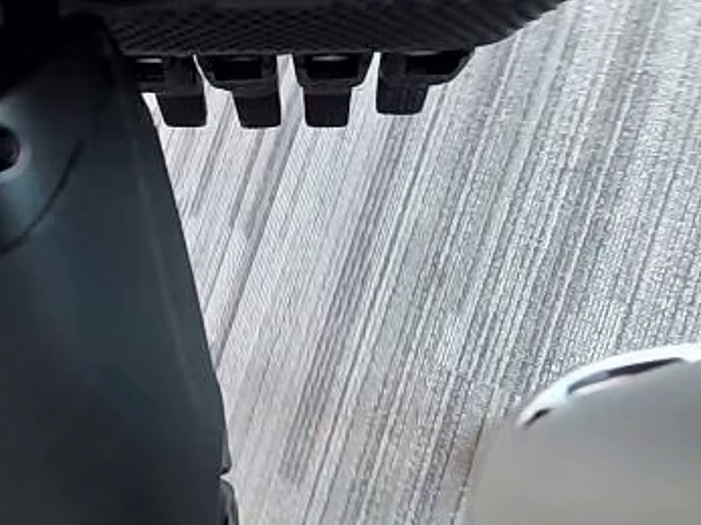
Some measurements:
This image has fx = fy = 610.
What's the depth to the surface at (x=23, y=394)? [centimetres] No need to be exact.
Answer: ~5 cm
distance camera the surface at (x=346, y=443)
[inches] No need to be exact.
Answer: ~24 in
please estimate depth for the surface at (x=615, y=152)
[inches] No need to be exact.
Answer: ~23 in
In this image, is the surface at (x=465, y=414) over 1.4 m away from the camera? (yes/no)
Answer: no
